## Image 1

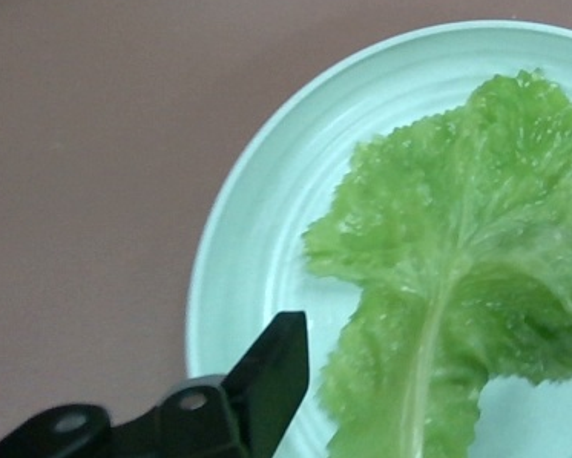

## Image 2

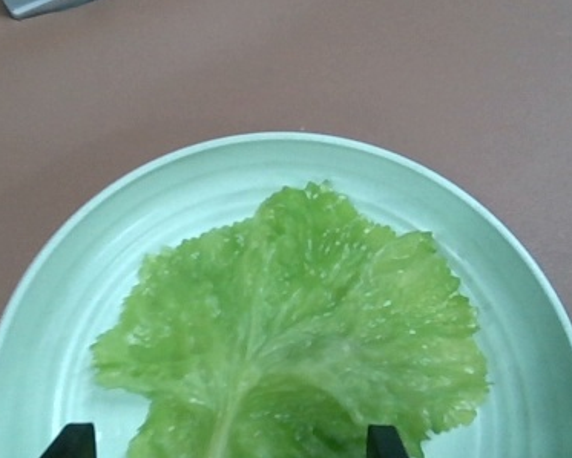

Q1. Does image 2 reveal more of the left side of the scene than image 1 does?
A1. no

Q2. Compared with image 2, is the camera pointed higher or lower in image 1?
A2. lower

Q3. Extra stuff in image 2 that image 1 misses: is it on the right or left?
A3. right

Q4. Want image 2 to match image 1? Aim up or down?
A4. down

